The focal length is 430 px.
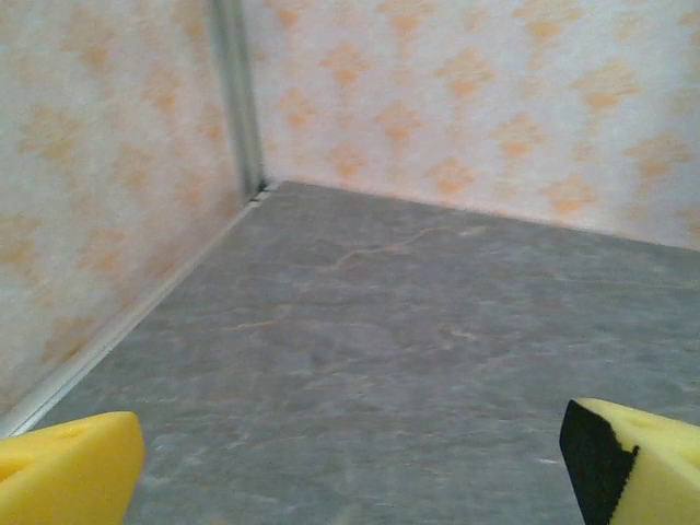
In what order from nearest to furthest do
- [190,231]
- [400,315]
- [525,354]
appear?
[525,354], [400,315], [190,231]

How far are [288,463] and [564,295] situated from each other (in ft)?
1.01

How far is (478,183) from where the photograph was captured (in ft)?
1.77

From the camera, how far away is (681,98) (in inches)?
16.34

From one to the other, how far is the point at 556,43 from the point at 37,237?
0.53 metres

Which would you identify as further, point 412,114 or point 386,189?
point 386,189

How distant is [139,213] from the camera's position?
0.48 meters

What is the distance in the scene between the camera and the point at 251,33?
21.37 inches

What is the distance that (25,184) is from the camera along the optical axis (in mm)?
360

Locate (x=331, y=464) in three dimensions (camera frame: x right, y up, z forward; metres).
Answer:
(-0.009, -0.139, 0.297)

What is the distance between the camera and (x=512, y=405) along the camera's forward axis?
13.01 inches

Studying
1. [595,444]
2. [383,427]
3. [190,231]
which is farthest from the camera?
[190,231]

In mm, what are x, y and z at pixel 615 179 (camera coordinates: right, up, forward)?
(303, 94, 478)

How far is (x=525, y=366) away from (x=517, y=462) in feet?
0.28

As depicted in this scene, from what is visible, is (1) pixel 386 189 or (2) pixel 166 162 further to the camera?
(1) pixel 386 189

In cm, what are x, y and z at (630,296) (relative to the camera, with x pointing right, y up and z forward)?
(28.3, -3.3, 42.2)

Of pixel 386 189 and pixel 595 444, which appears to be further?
pixel 386 189

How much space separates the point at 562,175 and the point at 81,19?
0.51m

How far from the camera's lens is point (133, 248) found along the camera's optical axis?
0.49 metres

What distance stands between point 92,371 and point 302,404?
0.18m

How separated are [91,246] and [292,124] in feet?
0.99

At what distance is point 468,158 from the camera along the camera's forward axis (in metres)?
0.53

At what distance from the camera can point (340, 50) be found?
1.686 ft
